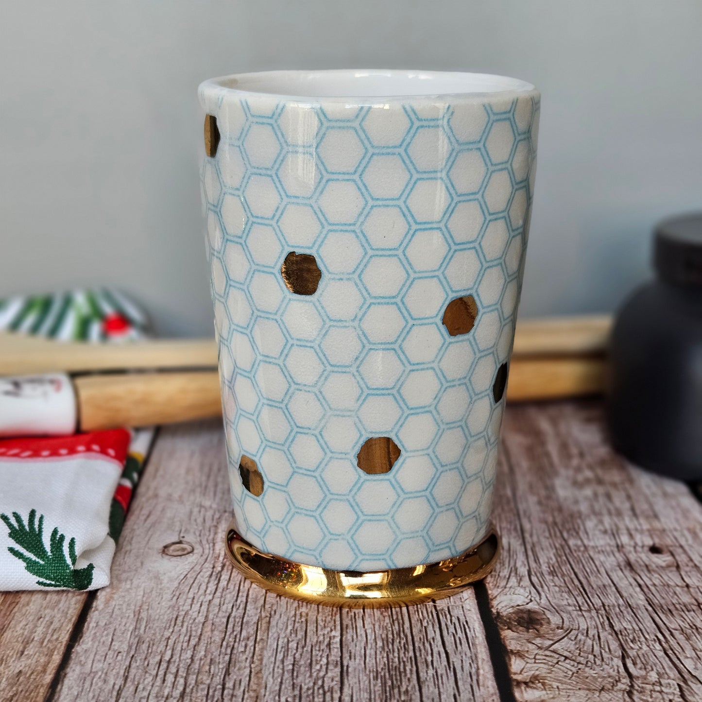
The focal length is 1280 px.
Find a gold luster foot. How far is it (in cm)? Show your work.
Pixel: (363, 582)
Edges: (234, 565), (485, 575)
Size in the image = sqrt((485 - 234)^2 + (575 - 565)^2) = 251 px
Physical size ≈ 6.3 cm
Distance = focal length * physical size / size in the image = 1280 * 6.3 / 251 = 32.1 cm
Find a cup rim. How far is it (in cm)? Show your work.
Pixel: (371, 86)
Edges: (200, 86), (534, 88)
Size in the image = sqrt((534 - 200)^2 + (88 - 86)^2) = 334 px
Physical size ≈ 8.7 cm
Distance = focal length * physical size / size in the image = 1280 * 8.7 / 334 = 33.3 cm
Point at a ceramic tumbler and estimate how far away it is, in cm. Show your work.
Pixel: (364, 318)
Edges: (359, 601), (372, 70)
Size in the image = sqrt((372 - 359)^2 + (601 - 70)^2) = 531 px
Physical size ≈ 12.6 cm
Distance = focal length * physical size / size in the image = 1280 * 12.6 / 531 = 30.4 cm
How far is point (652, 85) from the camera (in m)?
0.446
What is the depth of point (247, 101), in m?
0.288
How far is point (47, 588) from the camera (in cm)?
32.3
